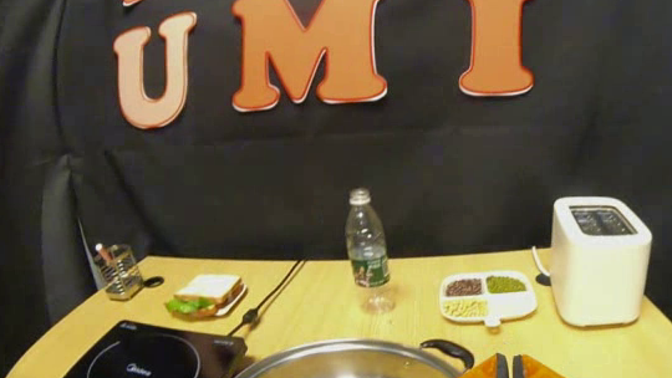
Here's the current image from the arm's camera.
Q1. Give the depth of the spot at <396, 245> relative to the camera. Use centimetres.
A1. 90.0 centimetres

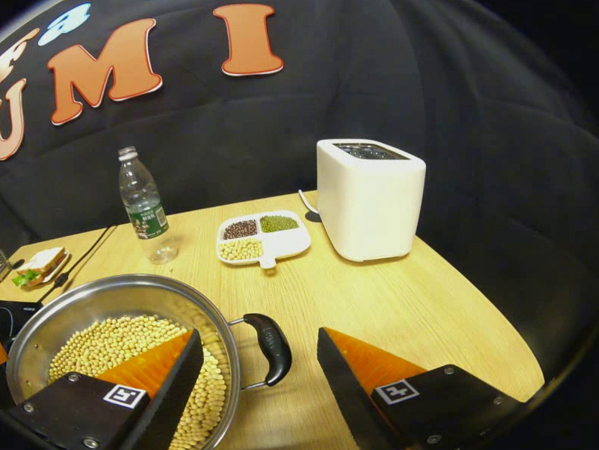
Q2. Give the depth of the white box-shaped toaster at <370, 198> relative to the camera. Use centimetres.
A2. 28.2 centimetres

